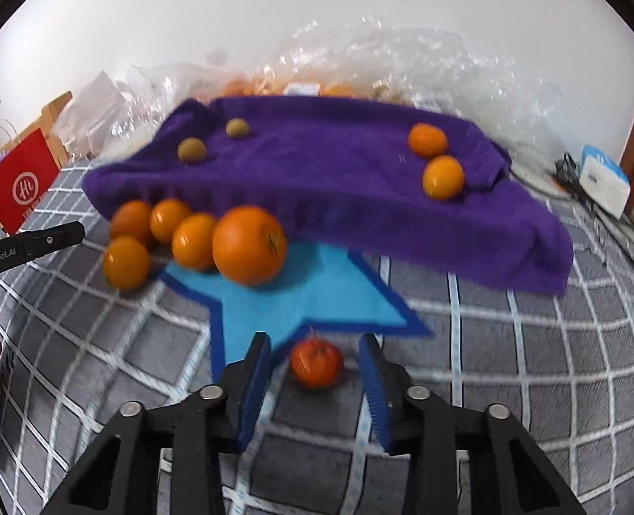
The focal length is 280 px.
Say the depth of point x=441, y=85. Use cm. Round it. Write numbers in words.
Thirty centimetres.

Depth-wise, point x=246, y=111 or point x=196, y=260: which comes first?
Point x=196, y=260.

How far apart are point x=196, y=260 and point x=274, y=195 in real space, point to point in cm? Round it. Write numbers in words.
Six centimetres.

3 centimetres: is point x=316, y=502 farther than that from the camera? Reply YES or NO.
YES.

